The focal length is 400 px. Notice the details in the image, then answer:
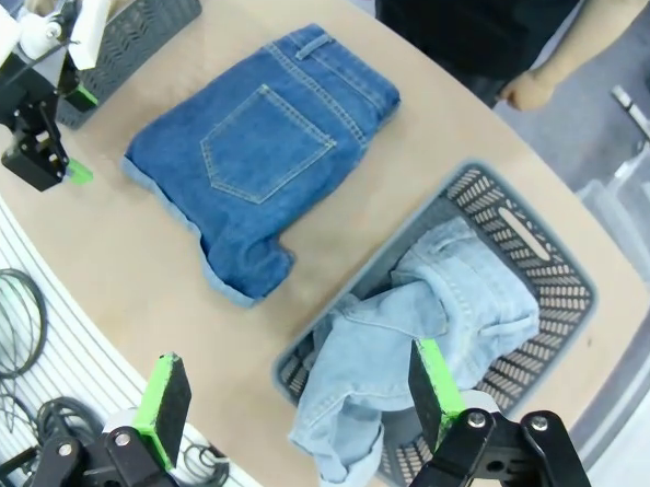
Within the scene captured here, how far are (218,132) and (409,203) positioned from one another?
25.6 cm

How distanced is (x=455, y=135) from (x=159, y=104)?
1.365 feet

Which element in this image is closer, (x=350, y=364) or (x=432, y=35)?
(x=350, y=364)

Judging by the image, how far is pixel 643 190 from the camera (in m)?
1.350

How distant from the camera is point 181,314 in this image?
19.25 inches

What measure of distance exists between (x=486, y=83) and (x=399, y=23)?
0.193 metres

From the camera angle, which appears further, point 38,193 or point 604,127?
point 604,127

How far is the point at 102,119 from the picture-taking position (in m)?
0.514

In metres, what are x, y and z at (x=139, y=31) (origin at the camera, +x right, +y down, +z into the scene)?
(-0.254, -0.296, 0.455)

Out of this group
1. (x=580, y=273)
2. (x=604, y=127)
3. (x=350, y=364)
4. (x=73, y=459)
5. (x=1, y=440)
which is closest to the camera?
(x=73, y=459)

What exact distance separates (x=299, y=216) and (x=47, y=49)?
346mm

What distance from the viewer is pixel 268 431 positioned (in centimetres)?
47.4

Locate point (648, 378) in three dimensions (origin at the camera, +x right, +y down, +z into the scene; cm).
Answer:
(141.9, 56.9, 124.8)

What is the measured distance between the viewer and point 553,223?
495mm

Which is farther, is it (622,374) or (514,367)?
(622,374)

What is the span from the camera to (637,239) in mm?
1229

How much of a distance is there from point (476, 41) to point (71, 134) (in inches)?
25.58

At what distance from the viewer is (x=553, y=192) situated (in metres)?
0.499

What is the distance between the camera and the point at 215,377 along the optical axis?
0.481 metres

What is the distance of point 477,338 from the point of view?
36.2cm

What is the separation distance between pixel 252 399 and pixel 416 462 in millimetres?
220

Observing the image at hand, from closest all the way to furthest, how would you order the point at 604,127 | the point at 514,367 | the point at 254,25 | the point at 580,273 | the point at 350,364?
the point at 350,364 → the point at 580,273 → the point at 514,367 → the point at 254,25 → the point at 604,127

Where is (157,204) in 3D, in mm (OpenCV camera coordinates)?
(-225, -54, 502)
